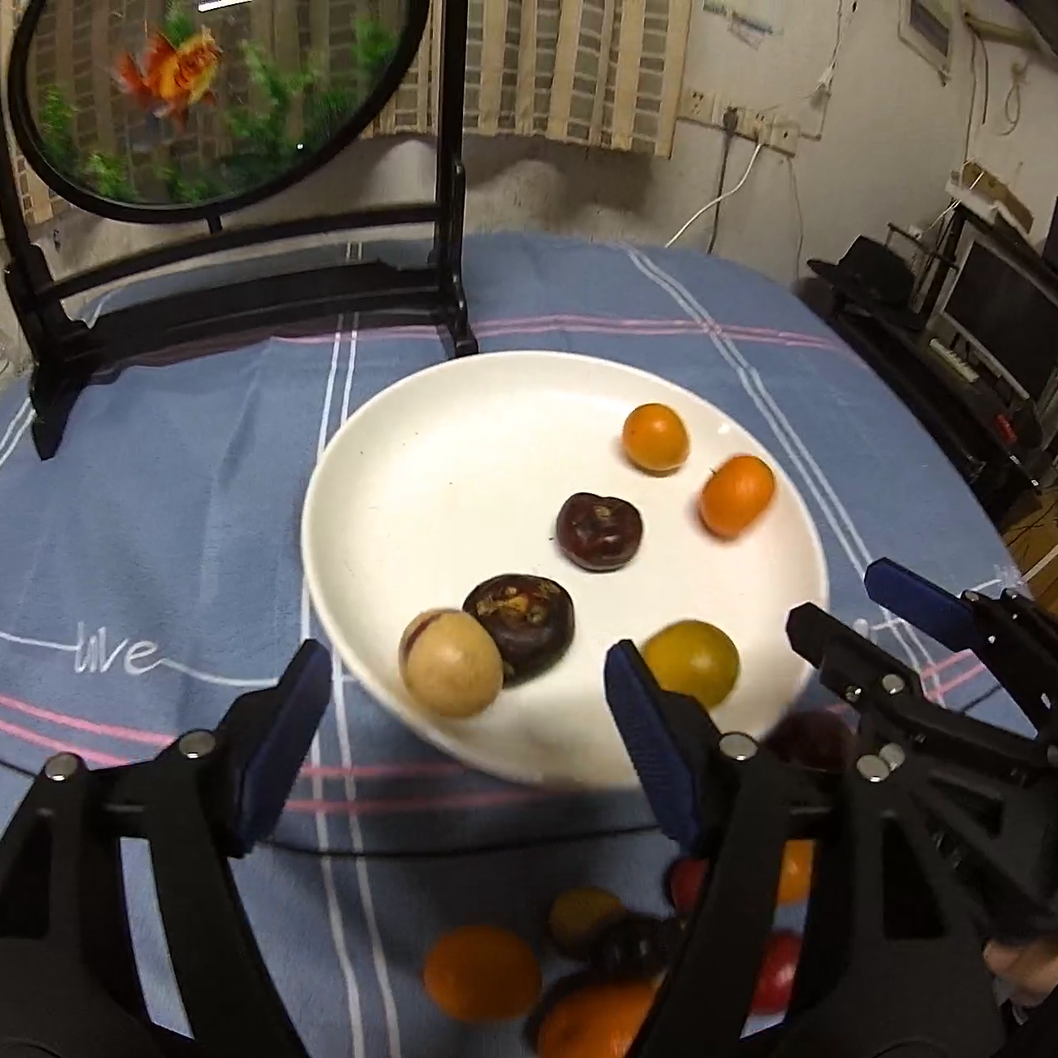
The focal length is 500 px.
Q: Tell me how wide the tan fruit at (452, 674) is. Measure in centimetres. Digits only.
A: 3.3
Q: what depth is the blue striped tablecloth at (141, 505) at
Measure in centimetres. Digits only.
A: 25.0
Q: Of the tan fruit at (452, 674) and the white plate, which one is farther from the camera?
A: white plate
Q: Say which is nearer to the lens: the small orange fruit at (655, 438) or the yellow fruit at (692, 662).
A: yellow fruit
